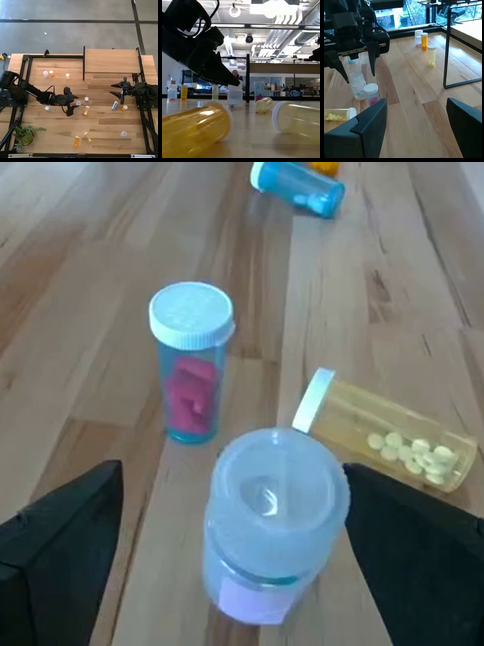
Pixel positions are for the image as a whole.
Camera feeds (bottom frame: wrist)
How wide is the upright pale bottle @ <268, 524>, for grasping purposes?
=> About 0.03 m
distance the yellow bottle @ <389, 431> and the upright pale bottle @ <268, 524>
=> About 0.10 m
Which is closer to the camera if you compare the upright pale bottle @ <268, 524> and the yellow bottle @ <389, 431>?
=> The upright pale bottle
